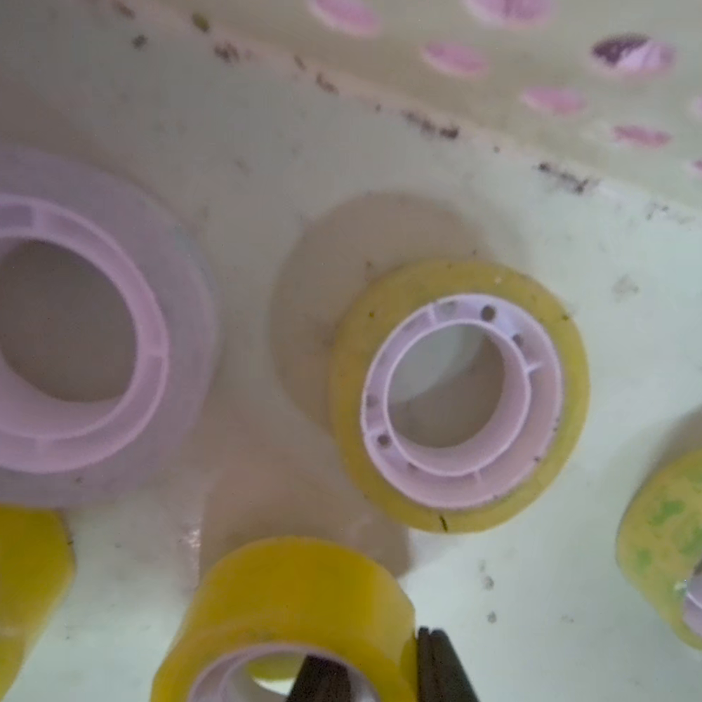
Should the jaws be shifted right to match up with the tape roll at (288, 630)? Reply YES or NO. NO.
